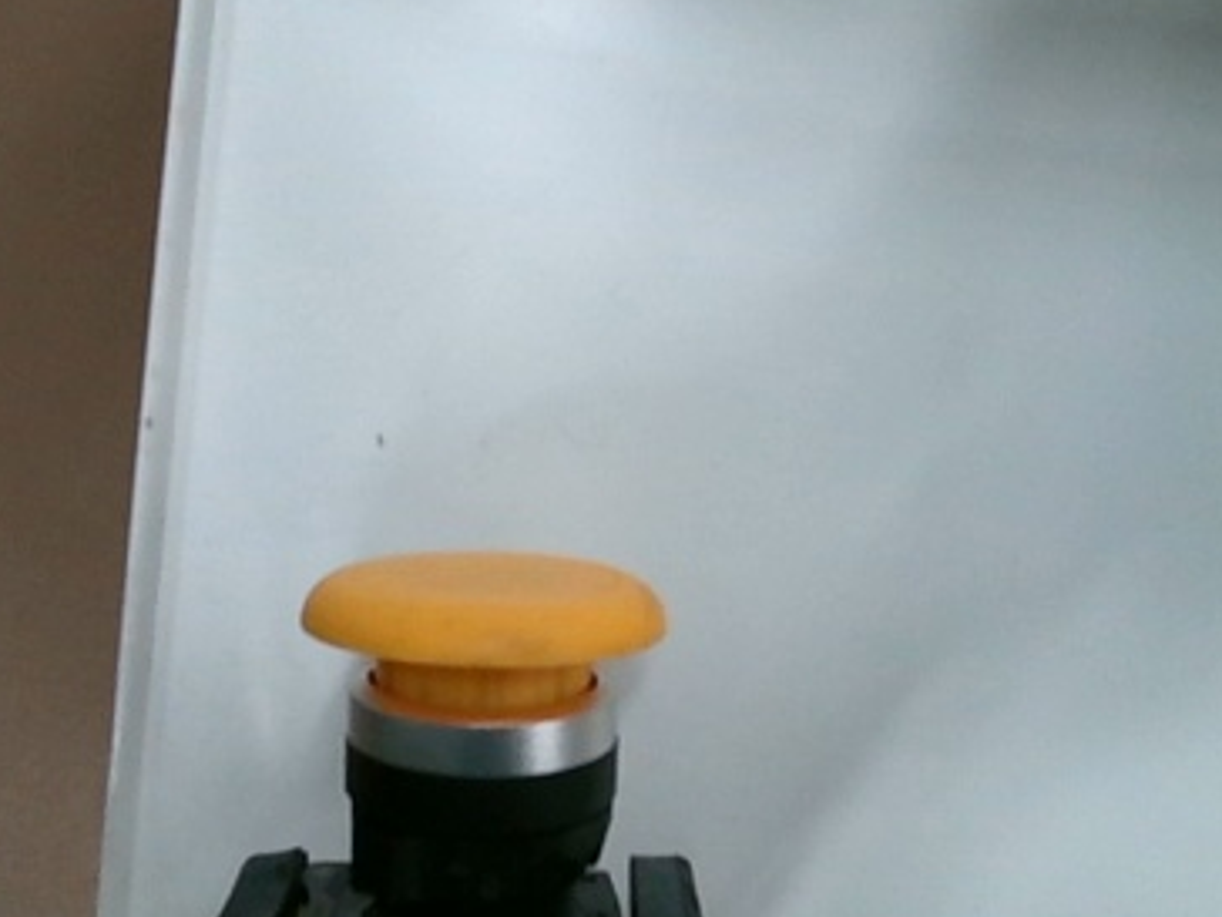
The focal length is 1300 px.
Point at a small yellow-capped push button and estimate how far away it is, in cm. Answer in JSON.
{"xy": [464, 629], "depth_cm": 14.3}
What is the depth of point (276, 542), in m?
0.20
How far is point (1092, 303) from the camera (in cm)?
20.0
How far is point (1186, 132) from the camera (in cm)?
19.7
